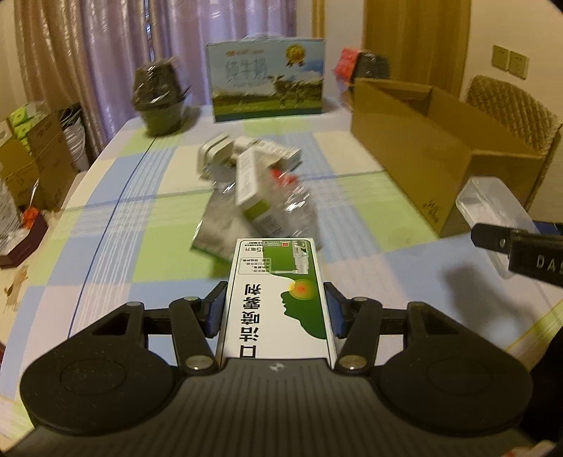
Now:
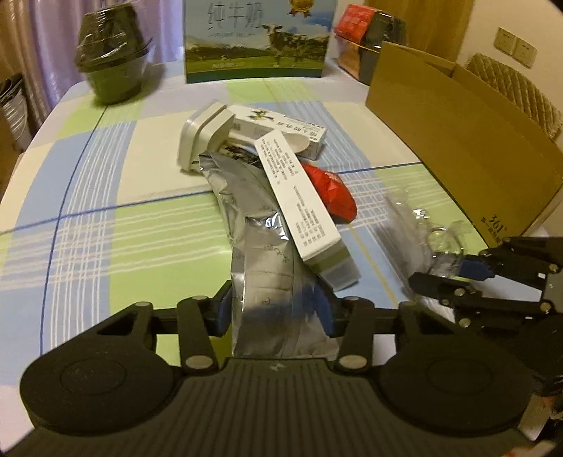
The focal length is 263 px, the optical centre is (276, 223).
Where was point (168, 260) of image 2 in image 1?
[182, 221]
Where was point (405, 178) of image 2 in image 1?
[364, 181]
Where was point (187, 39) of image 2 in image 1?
[213, 89]
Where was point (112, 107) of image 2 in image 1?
[160, 137]
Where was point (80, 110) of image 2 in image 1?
[135, 138]
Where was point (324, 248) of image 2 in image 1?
[248, 197]
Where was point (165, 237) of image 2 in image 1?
[183, 210]
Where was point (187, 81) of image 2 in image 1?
[216, 120]
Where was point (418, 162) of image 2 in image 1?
[380, 170]
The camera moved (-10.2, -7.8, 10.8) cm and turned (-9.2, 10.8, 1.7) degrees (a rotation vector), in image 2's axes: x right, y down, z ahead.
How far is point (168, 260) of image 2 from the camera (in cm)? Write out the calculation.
Match in image 1: (182, 221)
Lens distortion: too large to triangulate
Depth by eye ~ 19.5 cm
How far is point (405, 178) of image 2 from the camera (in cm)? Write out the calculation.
Match in image 1: (364, 181)
Lens distortion: too large to triangulate
Depth by eye ~ 29.6 cm
